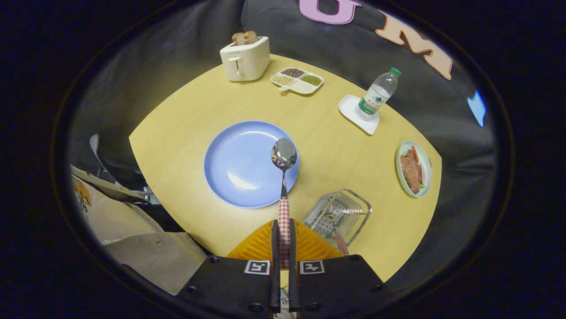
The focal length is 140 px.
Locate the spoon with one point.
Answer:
[284,177]

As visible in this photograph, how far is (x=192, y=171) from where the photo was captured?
31.3cm

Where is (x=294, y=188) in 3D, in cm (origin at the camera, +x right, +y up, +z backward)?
(1.7, -5.8, -31.1)

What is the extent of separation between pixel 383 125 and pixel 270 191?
43.1 cm

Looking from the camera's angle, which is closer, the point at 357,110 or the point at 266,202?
the point at 266,202

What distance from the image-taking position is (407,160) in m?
0.32

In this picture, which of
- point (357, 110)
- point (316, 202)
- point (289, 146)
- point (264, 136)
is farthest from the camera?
point (357, 110)

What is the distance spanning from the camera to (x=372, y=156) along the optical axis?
349mm

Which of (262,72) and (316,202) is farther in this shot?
(262,72)

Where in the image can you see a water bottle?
[378,95]

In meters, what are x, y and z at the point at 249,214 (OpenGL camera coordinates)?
(-0.078, -0.119, -0.285)

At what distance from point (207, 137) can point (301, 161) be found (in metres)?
0.26

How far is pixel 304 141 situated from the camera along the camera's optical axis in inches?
13.73

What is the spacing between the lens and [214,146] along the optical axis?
0.988ft

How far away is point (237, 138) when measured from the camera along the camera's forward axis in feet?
1.08

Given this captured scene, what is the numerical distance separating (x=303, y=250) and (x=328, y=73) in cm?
65.2

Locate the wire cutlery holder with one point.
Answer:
[338, 215]

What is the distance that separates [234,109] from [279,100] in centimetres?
13.6

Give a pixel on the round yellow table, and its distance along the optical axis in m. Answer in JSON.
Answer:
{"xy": [185, 133], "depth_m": 0.347}

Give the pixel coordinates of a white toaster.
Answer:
(244, 57)

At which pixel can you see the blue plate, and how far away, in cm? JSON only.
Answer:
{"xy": [235, 164], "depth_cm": 31.1}

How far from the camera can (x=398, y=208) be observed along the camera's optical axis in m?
0.30

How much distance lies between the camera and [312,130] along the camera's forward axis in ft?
1.19
